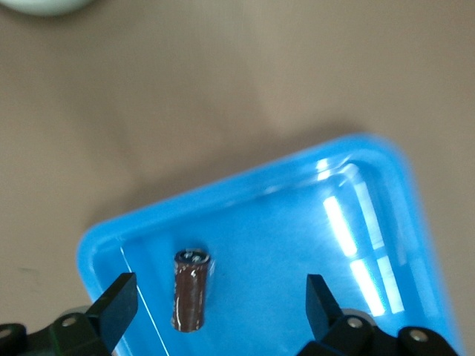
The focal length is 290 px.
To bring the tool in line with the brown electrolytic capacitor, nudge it left.
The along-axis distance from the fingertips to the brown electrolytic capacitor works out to 2.4 inches.
